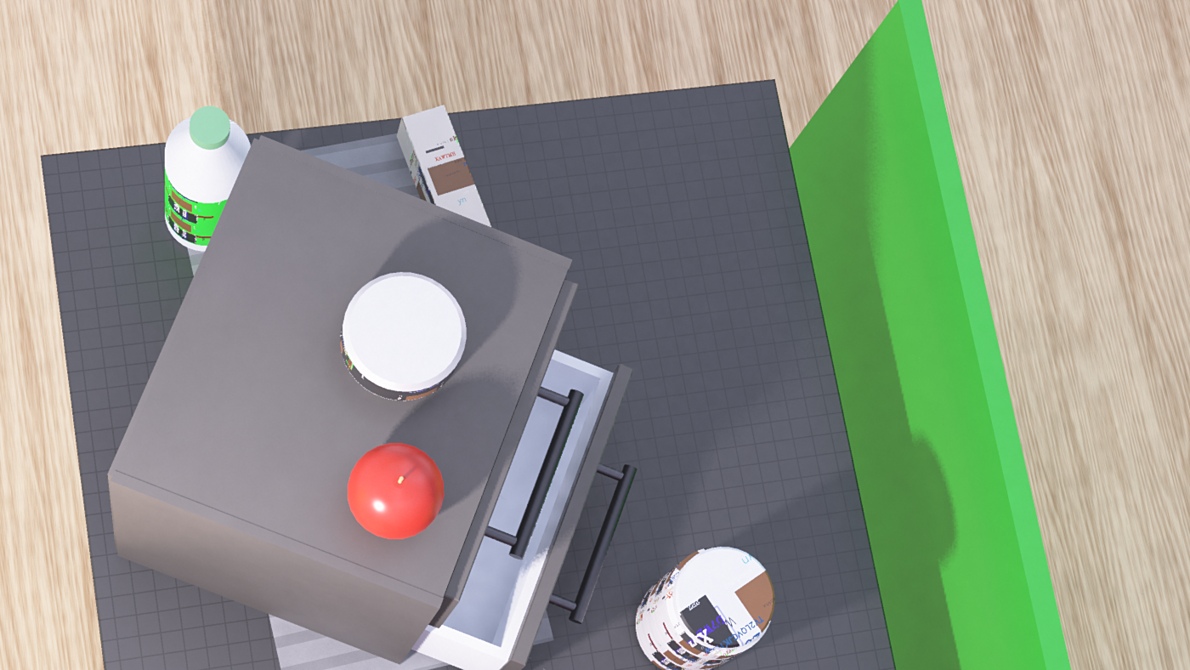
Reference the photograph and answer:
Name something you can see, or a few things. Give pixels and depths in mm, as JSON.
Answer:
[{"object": "can", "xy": [403, 336], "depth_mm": 1609}, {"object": "jar", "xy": [705, 610], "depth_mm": 1769}]

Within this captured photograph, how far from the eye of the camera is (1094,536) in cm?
264.5

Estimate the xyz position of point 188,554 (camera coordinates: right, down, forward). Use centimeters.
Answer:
(-30.1, 16.3, 173.9)

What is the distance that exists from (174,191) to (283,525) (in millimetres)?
347

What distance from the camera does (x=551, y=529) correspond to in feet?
5.914

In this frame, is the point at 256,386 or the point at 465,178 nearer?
the point at 256,386

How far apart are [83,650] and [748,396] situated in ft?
2.741

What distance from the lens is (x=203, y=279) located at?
5.354ft

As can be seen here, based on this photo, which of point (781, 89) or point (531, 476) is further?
point (781, 89)

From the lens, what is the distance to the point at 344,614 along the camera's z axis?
174.3 centimetres

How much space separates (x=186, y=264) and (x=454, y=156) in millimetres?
236

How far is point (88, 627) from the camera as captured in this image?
7.957 ft

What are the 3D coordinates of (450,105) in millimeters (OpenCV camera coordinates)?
(-162, -258, 2650)

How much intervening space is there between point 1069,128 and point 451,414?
4.438ft

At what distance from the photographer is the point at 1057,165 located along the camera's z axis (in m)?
2.763

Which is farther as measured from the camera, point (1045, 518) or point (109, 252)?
point (1045, 518)

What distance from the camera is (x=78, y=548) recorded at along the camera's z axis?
2445mm

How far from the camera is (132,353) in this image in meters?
1.896
